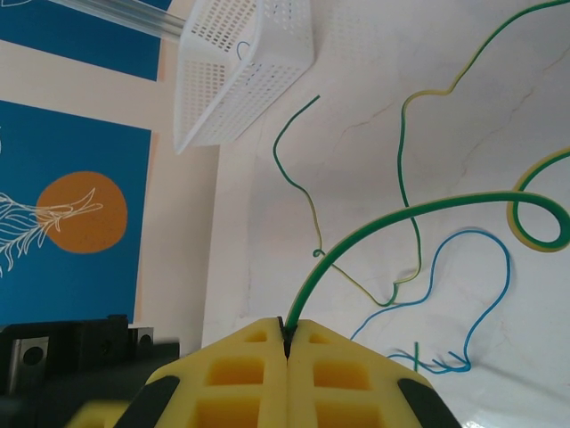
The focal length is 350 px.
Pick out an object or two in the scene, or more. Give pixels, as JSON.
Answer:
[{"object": "thin green-and-yellow cable", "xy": [400, 161]}, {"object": "green cable", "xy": [427, 205]}, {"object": "blue cable", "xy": [508, 275]}]

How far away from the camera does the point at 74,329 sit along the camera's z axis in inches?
5.30

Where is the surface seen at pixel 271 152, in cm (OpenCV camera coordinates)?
(-1.9, -9.5, 53.9)

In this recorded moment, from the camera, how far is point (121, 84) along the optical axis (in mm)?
718

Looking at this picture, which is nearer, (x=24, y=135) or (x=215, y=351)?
(x=215, y=351)

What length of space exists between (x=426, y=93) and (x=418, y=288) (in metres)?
0.168

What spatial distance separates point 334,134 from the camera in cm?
40.9

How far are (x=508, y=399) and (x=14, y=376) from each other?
10.57 inches

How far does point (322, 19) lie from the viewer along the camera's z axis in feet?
1.484

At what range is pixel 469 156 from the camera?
0.866 feet

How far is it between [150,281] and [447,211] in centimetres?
64.2

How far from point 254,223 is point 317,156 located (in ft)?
0.593

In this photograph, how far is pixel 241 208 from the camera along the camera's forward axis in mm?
616

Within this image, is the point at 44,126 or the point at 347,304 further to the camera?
the point at 44,126

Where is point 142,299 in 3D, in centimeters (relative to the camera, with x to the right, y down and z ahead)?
(-29.7, 18.0, 73.7)

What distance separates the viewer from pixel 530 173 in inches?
8.94

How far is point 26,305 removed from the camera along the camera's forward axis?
634 millimetres

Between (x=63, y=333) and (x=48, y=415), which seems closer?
(x=48, y=415)
